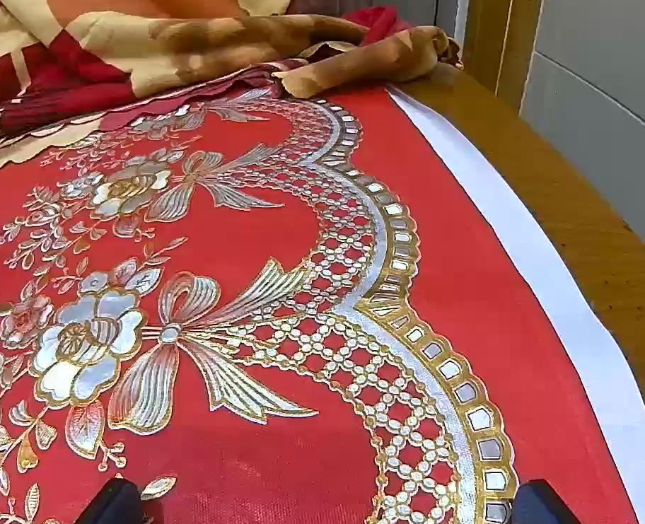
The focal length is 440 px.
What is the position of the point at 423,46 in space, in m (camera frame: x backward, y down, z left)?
(-0.315, -0.178, -0.079)

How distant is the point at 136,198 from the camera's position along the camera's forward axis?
0.702 ft

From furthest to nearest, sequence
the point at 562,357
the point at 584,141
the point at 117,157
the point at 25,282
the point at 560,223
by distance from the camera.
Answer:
the point at 584,141 → the point at 117,157 → the point at 560,223 → the point at 25,282 → the point at 562,357

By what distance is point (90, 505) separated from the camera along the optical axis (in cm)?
8.0

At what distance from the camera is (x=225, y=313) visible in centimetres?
15.2

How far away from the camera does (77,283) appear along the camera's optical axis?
0.551ft

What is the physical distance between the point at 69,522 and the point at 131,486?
2.9 centimetres

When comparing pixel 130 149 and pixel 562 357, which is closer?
pixel 562 357

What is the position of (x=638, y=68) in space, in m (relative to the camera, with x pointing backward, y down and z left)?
(-0.367, -0.247, -0.349)

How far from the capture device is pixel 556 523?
2.85 inches

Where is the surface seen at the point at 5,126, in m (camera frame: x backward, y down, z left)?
(-0.302, -0.140, 0.276)

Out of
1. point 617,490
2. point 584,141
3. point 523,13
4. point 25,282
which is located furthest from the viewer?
point 523,13

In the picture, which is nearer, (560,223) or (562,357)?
(562,357)

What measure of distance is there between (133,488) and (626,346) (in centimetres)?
17.8

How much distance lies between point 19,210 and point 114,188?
2.73 inches

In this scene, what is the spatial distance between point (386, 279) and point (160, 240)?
0.328 feet

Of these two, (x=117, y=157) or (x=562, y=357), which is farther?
(x=117, y=157)

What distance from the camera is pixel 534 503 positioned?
3.34 inches

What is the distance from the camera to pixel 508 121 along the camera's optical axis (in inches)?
11.43

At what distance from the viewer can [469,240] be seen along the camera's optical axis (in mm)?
183

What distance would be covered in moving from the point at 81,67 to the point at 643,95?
568 millimetres

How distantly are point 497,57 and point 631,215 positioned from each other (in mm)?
314

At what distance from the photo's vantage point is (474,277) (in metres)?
0.17
